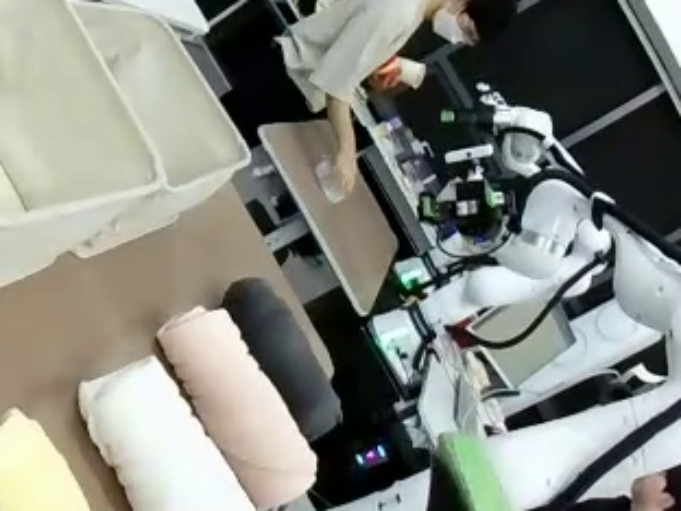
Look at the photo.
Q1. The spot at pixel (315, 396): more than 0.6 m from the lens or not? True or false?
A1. true

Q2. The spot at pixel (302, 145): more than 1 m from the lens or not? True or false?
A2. true

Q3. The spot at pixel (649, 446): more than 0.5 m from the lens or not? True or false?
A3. true

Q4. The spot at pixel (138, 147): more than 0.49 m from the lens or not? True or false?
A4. true

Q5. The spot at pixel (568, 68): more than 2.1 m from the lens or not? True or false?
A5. true

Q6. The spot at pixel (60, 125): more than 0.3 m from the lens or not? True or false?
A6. true

